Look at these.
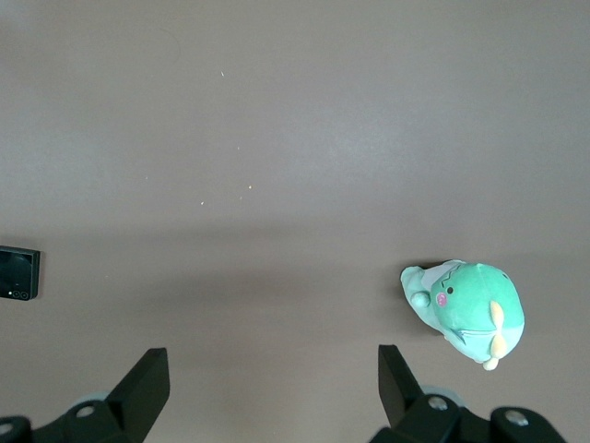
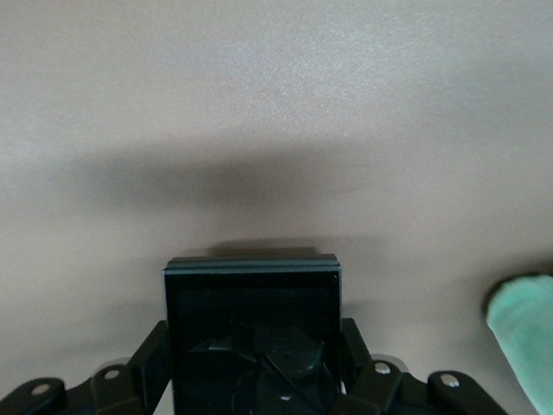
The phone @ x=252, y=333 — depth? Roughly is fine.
0.13 m
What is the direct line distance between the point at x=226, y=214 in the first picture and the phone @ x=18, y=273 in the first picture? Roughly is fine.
0.36 m
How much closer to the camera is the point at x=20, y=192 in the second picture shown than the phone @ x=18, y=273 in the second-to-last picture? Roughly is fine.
0.43 m
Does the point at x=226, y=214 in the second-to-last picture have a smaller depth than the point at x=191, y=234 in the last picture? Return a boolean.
false
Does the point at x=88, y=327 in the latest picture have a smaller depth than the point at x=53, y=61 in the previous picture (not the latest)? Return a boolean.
true
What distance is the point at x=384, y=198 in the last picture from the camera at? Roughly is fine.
0.15 m
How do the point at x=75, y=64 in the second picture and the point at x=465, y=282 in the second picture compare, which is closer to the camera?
the point at x=75, y=64 in the second picture
